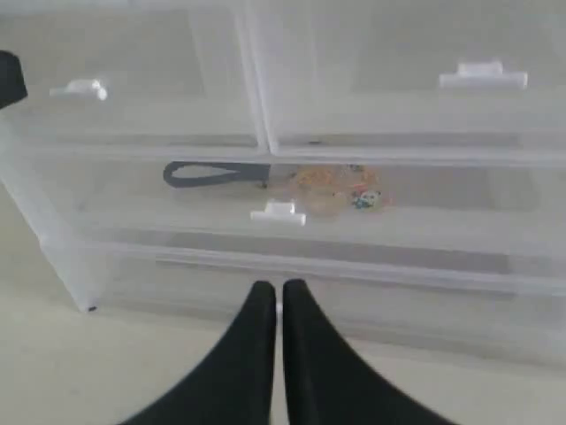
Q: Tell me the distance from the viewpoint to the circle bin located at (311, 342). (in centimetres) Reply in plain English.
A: This photo doesn't show any circle bin.
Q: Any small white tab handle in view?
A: Yes
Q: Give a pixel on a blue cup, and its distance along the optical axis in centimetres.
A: This image doesn't seem to have a blue cup in it.
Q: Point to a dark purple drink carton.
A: This image doesn't seem to have a dark purple drink carton in it.
